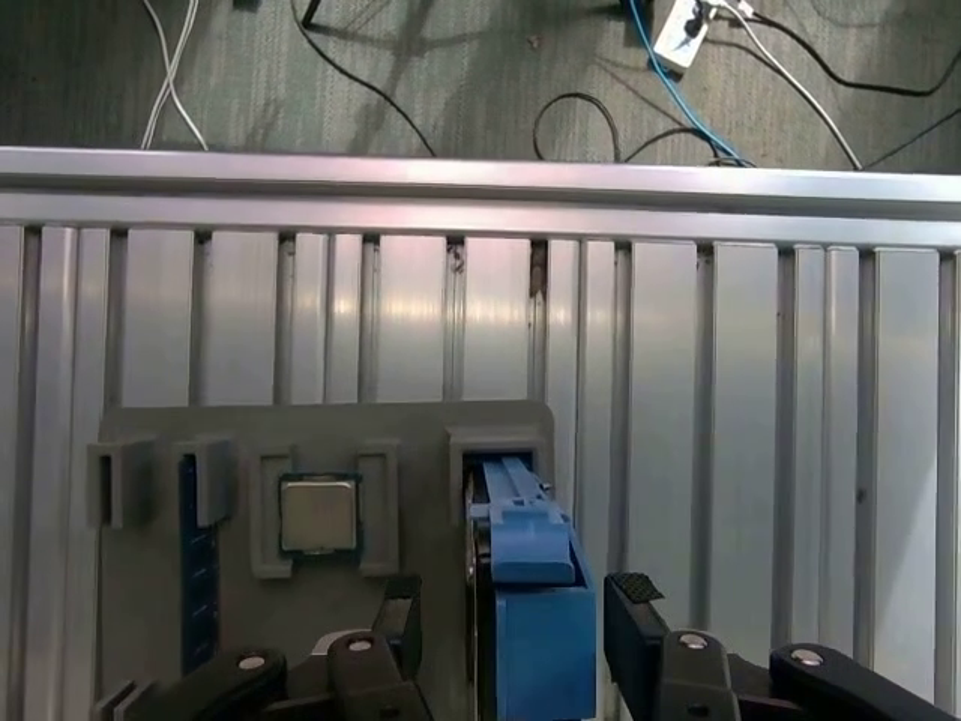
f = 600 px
Getting the grey holder seen at (x=404, y=430) to the blue strip means moving it which way on screen, right or left? Answer: left
Is the width of the square silver processor chip larger than 0.049 meters? Answer: nope
Right or left? Which way must the square silver processor chip be moved for it to appear horizontally centred in the photo? Answer: right
In the image, to move the blue strip to the grey holder seen at (x=404, y=430), is the direction down or up? Answer: up
